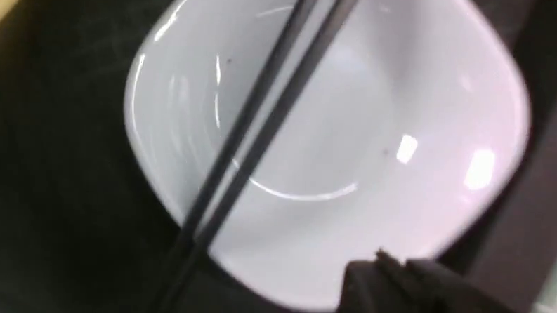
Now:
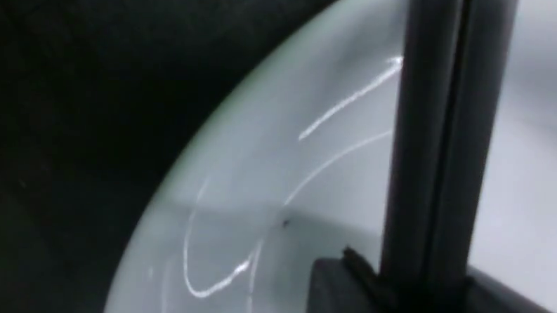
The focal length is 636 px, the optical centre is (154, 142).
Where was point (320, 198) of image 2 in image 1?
[251, 44]
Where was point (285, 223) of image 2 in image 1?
[229, 60]
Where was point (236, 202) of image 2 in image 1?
[208, 30]
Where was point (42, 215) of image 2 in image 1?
[91, 38]
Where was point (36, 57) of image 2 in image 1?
out of view
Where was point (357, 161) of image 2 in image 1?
[274, 27]
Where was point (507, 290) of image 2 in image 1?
on the gripper
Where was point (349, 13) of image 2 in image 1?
out of view
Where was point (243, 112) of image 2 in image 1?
out of view
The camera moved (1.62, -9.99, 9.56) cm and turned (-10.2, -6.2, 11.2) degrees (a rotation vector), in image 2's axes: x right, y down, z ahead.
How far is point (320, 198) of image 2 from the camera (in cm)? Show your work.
Same point in image 1: (251, 44)
Lens distortion: small
Corrected for the turn = (251, 44) rotated by (10.2, 6.2, -11.2) degrees = (295, -105)
Disparity in y = -105 − 198 = -303 px
Pixels from centre = -105 − 142 = -247 px
Depth = (focal length × move down − pixels from centre × move ahead) ÷ disparity = (636 × (-9.99) − (-247) × 9.56) ÷ (-303) = (-6353.64 − (-2361.32)) ÷ (-303) = -3992.32 ÷ (-303) = 13.2 cm
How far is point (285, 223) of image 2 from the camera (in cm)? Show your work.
Same point in image 1: (229, 60)
Lens distortion: small
Corrected for the turn = (229, 60) rotated by (10.2, 6.2, -11.2) degrees = (274, -82)
Disparity in y = -82 − 223 = -305 px
Pixels from centre = -82 − 142 = -224 px
Depth = (focal length × move down − pixels from centre × move ahead) ÷ disparity = (636 × (-9.99) − (-224) × 9.56) ÷ (-305) = (-6353.64 − (-2141.44)) ÷ (-305) = -4212.2 ÷ (-305) = 13.8 cm
